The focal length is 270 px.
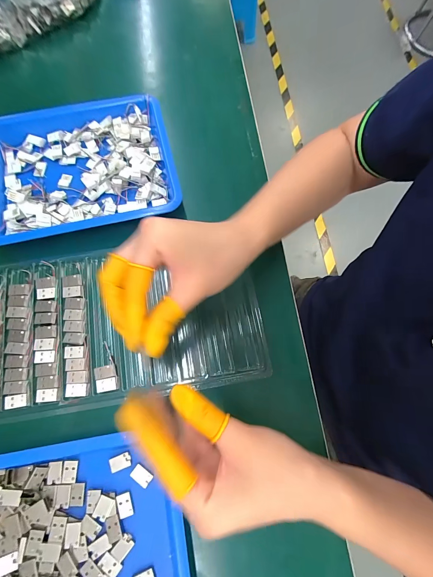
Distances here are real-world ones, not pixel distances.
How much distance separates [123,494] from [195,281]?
0.201 metres

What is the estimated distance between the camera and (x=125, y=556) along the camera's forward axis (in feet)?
0.688

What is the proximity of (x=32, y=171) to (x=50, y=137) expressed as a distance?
0.174 ft

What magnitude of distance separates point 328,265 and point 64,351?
43.65 inches

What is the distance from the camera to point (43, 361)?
25.8 cm

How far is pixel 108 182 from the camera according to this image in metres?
0.326

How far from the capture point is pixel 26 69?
0.425 m

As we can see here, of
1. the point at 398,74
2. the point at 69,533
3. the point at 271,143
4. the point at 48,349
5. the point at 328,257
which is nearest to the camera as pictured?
the point at 69,533

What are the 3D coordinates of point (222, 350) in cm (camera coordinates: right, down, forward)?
(0.7, 6.6, 27.8)

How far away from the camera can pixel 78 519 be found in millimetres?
215

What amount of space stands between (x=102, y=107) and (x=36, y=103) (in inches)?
8.06

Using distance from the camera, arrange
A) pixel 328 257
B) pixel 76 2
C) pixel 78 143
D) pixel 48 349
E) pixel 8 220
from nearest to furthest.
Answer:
pixel 48 349 < pixel 8 220 < pixel 78 143 < pixel 76 2 < pixel 328 257

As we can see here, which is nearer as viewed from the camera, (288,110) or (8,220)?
(8,220)

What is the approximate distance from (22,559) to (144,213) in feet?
1.061

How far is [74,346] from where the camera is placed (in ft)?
0.867

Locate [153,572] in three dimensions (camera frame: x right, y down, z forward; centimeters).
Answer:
(-5.2, 23.6, 20.9)

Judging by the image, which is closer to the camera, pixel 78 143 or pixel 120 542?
pixel 120 542

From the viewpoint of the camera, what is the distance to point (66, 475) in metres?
0.227

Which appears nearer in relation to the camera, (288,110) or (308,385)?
(308,385)

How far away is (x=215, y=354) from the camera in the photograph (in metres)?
0.275

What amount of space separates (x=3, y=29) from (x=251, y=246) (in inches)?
19.25

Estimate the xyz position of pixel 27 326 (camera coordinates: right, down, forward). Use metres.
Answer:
(-0.193, 0.040, 0.270)

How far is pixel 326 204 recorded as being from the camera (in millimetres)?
310
